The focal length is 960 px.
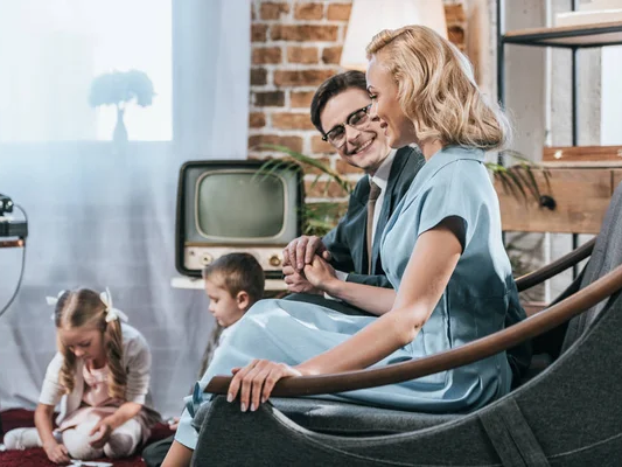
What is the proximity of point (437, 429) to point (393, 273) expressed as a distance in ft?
1.11

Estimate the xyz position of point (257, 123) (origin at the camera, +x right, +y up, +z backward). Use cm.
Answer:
(-20, 42, -368)

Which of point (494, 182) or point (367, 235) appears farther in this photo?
point (494, 182)

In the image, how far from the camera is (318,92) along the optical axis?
2326 mm

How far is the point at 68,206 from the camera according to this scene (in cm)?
359

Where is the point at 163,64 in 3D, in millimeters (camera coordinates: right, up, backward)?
(-550, 631, -3604)

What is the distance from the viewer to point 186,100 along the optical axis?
141 inches

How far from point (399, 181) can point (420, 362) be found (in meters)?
0.78

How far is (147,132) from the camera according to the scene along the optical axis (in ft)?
11.8

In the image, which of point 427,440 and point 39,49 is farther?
point 39,49

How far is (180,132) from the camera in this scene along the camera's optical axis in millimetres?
3583

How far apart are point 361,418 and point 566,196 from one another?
5.42 feet

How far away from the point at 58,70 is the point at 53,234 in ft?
1.99

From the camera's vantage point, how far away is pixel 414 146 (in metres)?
2.29

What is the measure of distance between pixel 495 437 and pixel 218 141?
91.5 inches

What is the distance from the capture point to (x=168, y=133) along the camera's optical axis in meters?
3.59

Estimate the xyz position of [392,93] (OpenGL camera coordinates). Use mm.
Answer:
(142, 243, -1679)

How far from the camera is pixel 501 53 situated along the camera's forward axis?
3136 millimetres

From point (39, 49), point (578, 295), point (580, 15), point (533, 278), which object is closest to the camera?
point (578, 295)

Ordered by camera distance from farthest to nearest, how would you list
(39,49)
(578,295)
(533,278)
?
(39,49) → (533,278) → (578,295)

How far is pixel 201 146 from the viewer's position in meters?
3.58

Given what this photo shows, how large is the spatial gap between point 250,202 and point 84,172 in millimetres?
784

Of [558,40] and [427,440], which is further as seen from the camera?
[558,40]
